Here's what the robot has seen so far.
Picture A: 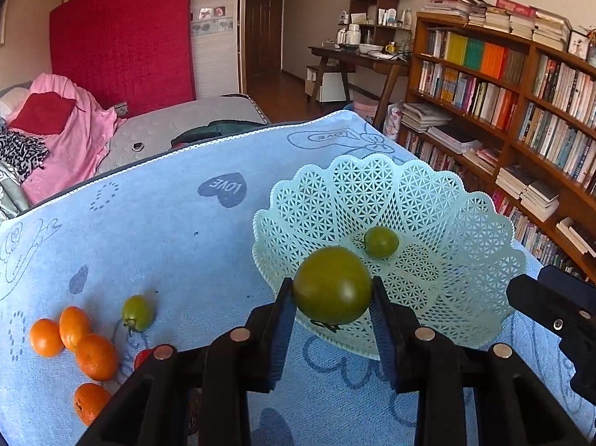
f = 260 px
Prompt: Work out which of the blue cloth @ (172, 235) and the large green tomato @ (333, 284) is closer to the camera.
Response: The large green tomato is closer.

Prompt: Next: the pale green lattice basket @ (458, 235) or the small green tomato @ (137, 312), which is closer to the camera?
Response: The small green tomato, by the look of it.

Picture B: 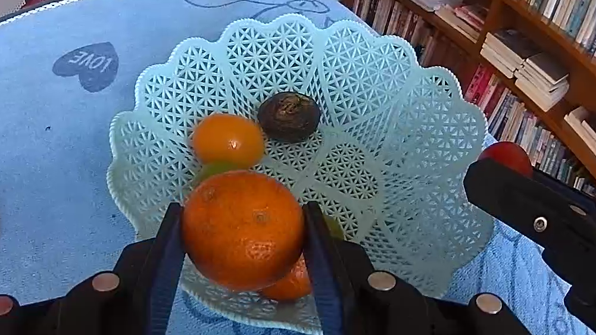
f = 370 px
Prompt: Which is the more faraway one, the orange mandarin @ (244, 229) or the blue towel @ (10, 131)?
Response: Looks like the blue towel.

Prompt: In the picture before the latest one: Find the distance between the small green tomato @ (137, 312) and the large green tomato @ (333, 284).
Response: Looks like 16.7 cm.

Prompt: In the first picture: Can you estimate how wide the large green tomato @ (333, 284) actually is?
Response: Somewhere near 3.3 cm.

